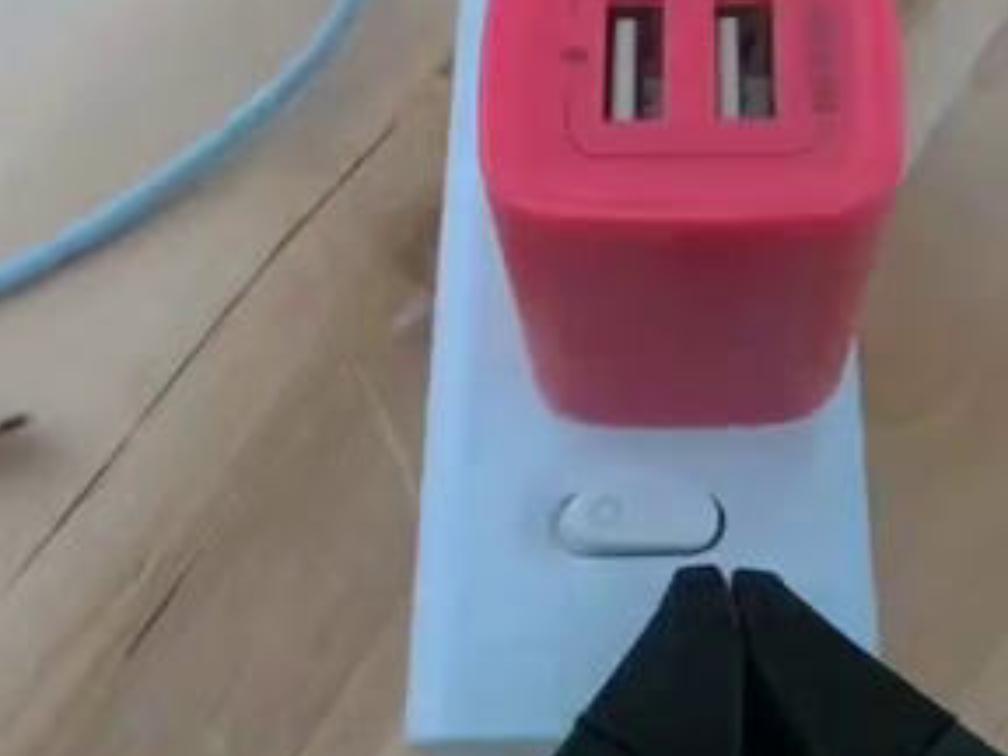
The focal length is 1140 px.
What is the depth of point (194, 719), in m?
0.154
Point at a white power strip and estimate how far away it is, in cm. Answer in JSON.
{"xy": [533, 610], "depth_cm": 11.1}
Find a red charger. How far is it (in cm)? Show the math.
Position in the image: (691, 141)
Edges: (481, 159), (901, 159)
Size in pixels = 901 - 481 = 420 px
Real size ≈ 3.1 cm
Depth = focal length · real size / size in pixels = 1140 · 3.1 / 420 = 8.4 cm
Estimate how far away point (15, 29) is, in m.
0.199
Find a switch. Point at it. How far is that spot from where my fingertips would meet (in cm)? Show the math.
Where the fingertips would meet: pixel (730, 631), depth ≈ 11.0 cm
Switch: pixel (642, 516), depth ≈ 11.2 cm
Ahead = object depth - fingertip depth = 11.2 - 11.0 = 0.2 cm
Right of the fingertips ≈ -0.8 cm
Down from the fingertips ≈ -1.1 cm
Total distance = √(ahead² + right² + down²) = √(0.2² + (-0.8)² + (-1.1)²) = 1.4 cm
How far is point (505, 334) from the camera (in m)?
0.122
